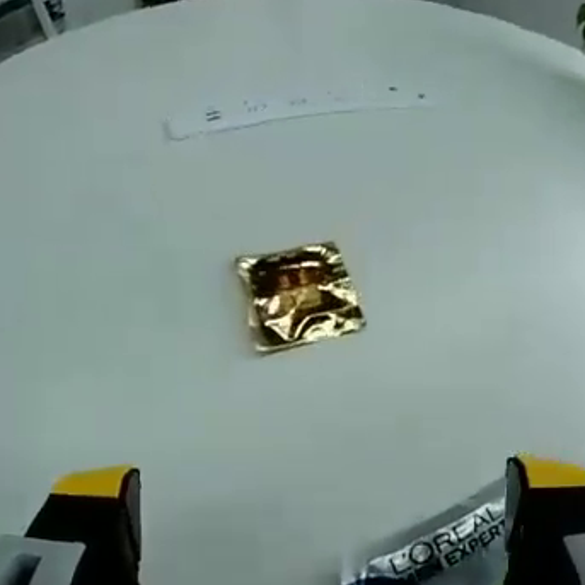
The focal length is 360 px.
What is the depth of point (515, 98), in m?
0.405
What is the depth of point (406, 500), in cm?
15.5
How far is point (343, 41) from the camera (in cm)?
41.9
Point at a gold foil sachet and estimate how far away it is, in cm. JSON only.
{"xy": [299, 297], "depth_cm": 20.5}
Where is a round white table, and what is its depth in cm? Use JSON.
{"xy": [24, 283], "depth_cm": 18.8}
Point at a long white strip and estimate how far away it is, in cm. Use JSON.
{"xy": [297, 110], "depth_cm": 30.3}
